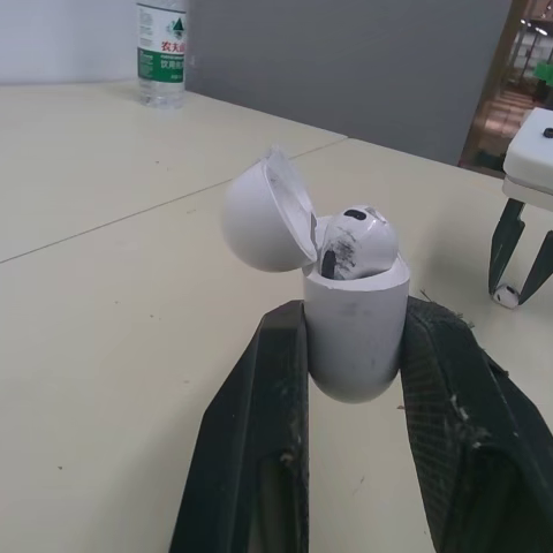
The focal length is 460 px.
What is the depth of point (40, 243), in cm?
27.5
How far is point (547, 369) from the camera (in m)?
0.26
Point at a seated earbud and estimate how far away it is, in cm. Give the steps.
Position in the image: (356, 242)
Edges: (322, 249), (395, 234)
Apparent size = sqrt((395 - 322)^2 + (249 - 234)^2) = 75 px
Real size ≈ 1.4 cm
Distance from the camera = focal length * real size / apparent size = 460 * 1.4 / 75 = 8.6 cm
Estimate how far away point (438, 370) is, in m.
0.07
